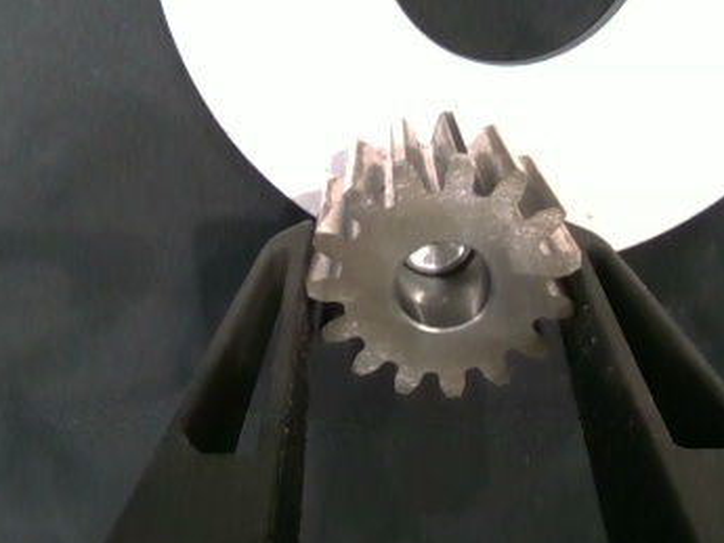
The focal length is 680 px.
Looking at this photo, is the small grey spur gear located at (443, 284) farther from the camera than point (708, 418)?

Yes.

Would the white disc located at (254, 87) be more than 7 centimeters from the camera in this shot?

Yes.

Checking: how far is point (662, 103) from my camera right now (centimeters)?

13.3 centimeters.

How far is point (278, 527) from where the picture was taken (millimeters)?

71 millimeters.

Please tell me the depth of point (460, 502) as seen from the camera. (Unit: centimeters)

18.1 centimeters.

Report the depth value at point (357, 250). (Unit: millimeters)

100 millimeters.

